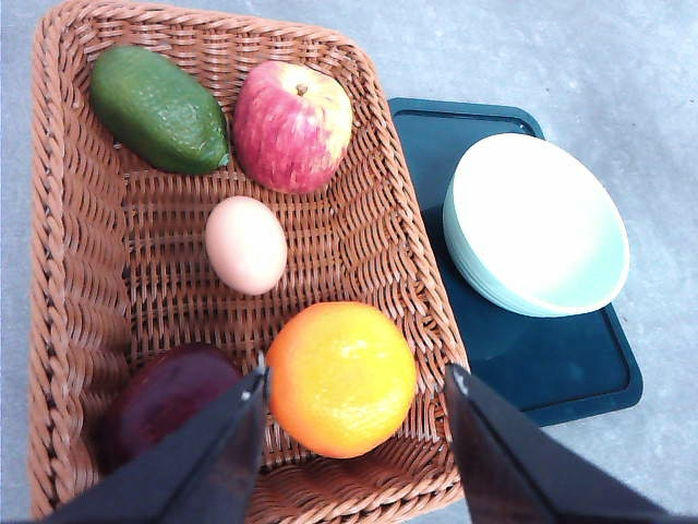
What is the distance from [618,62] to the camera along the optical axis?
0.574 metres

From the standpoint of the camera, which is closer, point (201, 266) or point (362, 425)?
point (362, 425)

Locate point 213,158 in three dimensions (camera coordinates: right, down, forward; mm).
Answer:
(-87, -60, 290)

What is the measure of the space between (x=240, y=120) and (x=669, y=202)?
16.99 inches

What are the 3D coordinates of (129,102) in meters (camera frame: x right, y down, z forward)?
(-0.124, -0.084, 0.264)

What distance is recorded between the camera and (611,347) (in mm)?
388

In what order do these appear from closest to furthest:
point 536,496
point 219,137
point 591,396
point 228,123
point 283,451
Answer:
point 536,496 → point 283,451 → point 219,137 → point 228,123 → point 591,396

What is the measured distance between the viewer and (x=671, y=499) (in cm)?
35.1

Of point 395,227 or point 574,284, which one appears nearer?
point 395,227

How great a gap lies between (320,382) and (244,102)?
0.161 m

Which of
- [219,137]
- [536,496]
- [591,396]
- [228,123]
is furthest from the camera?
[591,396]

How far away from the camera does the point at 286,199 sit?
0.331 meters

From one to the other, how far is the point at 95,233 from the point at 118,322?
47mm

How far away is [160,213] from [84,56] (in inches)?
3.76

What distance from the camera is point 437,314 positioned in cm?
27.3

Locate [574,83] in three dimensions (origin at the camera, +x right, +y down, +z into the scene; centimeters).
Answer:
(22.2, -18.7, 52.5)

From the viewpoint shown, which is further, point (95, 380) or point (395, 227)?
point (395, 227)

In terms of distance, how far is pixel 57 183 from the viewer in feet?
0.749

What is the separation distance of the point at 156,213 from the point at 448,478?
8.61 inches

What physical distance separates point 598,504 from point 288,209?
0.279m

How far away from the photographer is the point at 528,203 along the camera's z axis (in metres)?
0.399

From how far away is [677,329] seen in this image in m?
0.427

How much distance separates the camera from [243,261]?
261 mm
